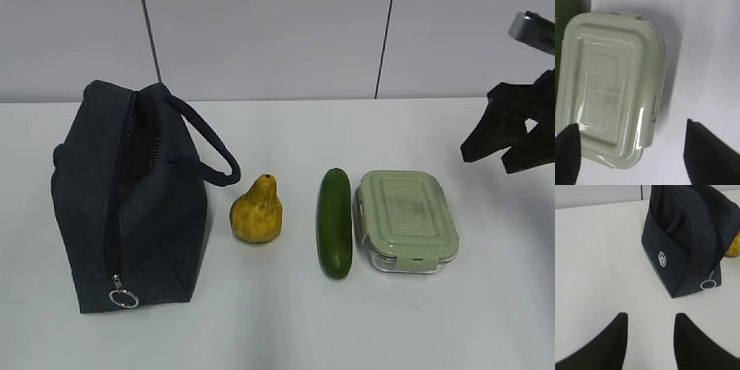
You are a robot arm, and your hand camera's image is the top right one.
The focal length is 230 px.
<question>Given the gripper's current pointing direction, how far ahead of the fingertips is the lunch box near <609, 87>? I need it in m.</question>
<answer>about 0.099 metres</answer>
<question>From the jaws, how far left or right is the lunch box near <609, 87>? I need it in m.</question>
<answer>left by 0.021 metres</answer>
